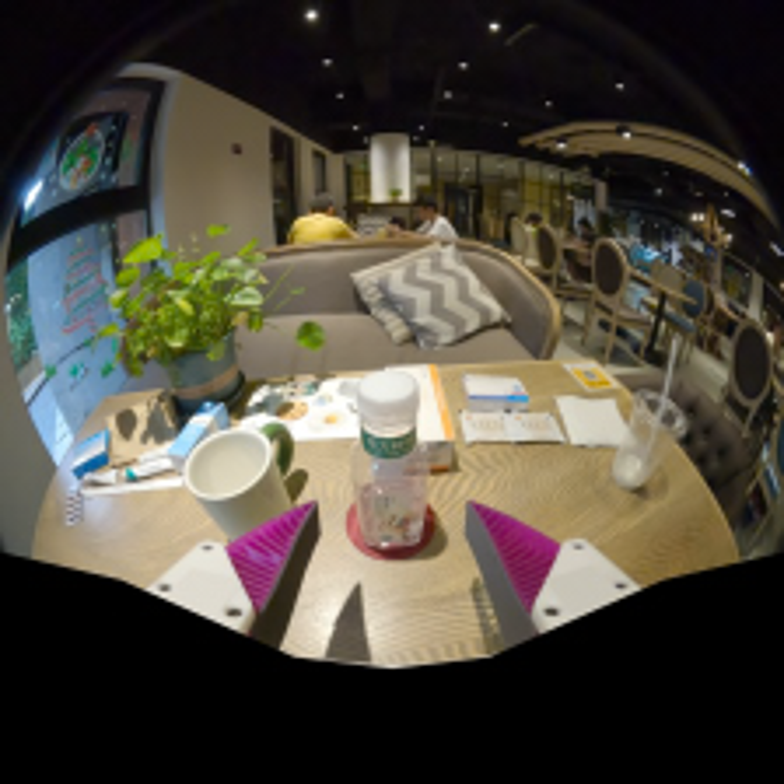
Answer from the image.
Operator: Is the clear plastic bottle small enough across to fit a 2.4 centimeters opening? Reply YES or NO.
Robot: NO
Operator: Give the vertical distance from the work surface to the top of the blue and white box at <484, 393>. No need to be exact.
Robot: 2 centimeters
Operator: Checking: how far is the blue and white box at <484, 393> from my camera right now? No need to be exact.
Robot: 43 centimeters
